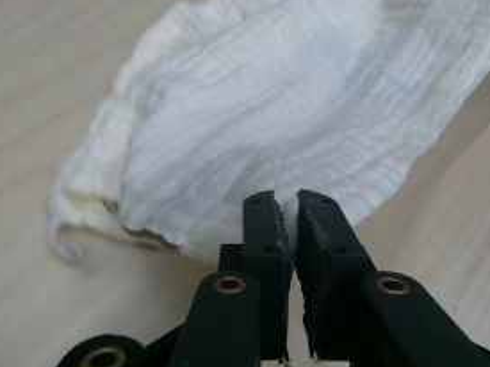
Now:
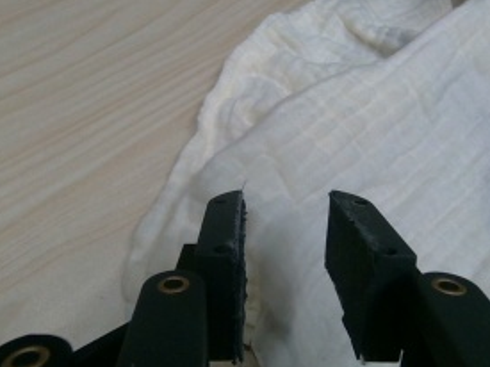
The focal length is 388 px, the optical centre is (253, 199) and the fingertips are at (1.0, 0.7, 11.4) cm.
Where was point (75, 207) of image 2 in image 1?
[9, 158]
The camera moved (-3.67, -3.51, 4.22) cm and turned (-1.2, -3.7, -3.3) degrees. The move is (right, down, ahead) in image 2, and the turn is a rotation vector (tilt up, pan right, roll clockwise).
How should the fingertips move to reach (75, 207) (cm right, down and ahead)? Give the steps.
Match in image 1: (9, 158)
Lens distortion: small
Corrected for the turn = (9, 158) rotated by (1.2, 3.7, 3.3) degrees = (45, 139)
Shift in y = 139 - 207 = -68 px
Pixels from centre = 139 - 199 = -60 px
Depth = (focal length × move down - pixels from centre × move ahead) / shift = (388 × (-3.51) - (-60) × 4.22) / (-68) = (-1361.88 - (-253.2)) / (-68) = -1108.68 / (-68) = 16.3 cm
Right of the camera = (x - centre x) × depth / focal length = (75 - 253) × 16.3 / 388 = -7.5 cm
Down from the camera = (y - centre y) × depth / focal length = (207 - 199) × 16.3 / 388 = 0.3 cm
From the fingertips = (right, down, depth) - fingertips = (-7.5, 0.3, 16.3) - (1.0, 0.7, 11.4) = (-8.5, -0.4, 4.9) cm
If I closed now, would that point be between the fingertips? no
